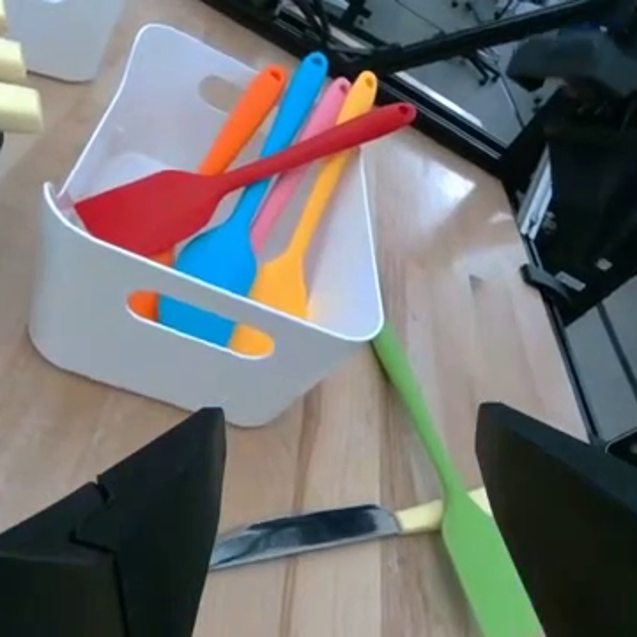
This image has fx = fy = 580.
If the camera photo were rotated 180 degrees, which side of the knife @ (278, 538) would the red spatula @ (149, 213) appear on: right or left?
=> right
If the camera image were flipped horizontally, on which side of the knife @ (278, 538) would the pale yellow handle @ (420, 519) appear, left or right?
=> left
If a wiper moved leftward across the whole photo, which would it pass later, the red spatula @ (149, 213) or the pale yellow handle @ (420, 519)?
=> the red spatula
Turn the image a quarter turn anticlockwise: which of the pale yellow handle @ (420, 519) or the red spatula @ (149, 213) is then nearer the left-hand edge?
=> the red spatula
